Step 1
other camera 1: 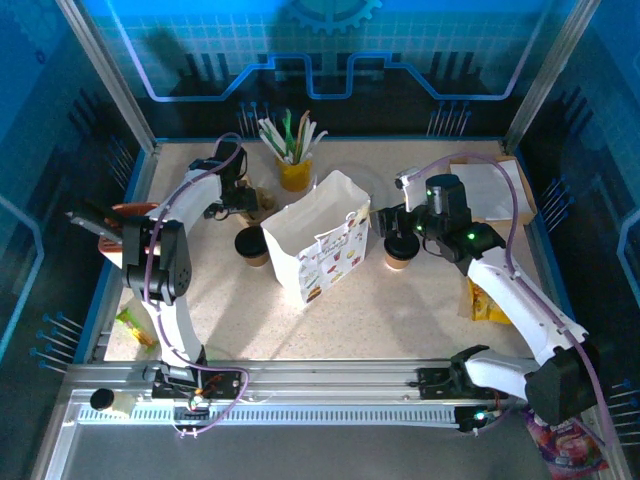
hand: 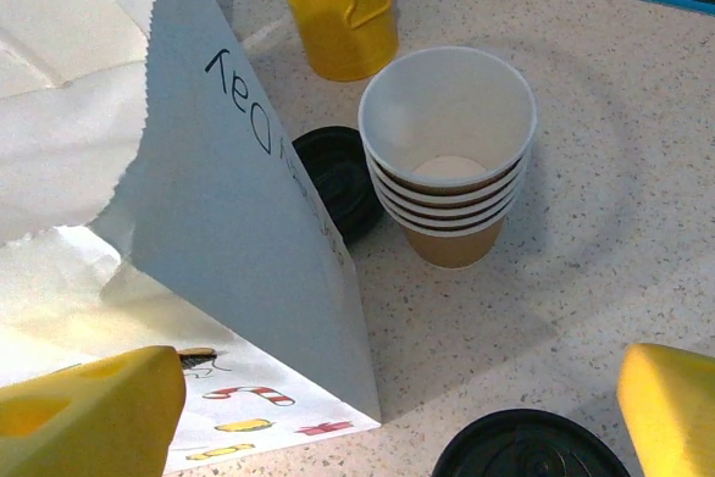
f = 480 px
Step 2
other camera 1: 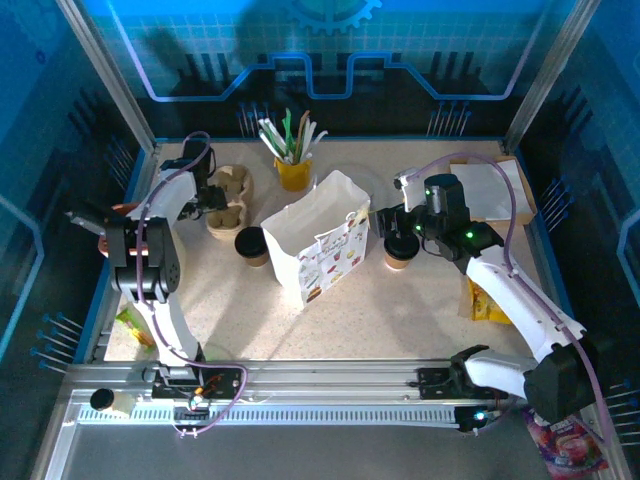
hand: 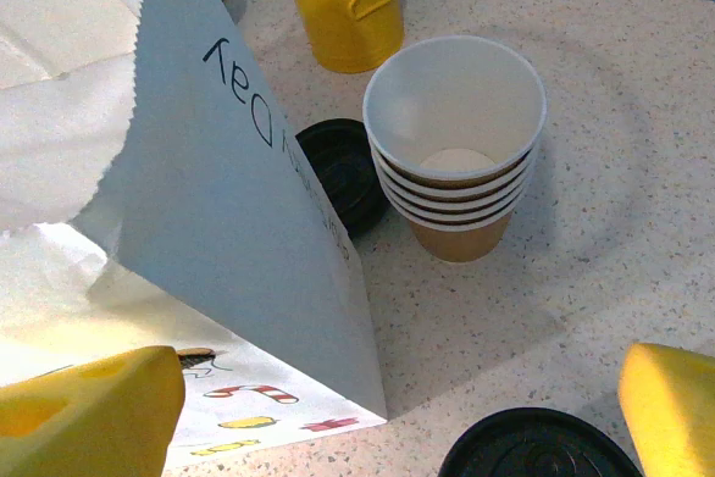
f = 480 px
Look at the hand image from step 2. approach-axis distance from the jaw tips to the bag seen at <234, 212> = 4.4 cm.
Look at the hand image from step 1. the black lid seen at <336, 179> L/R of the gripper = Left.
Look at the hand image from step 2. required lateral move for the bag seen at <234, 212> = Left.
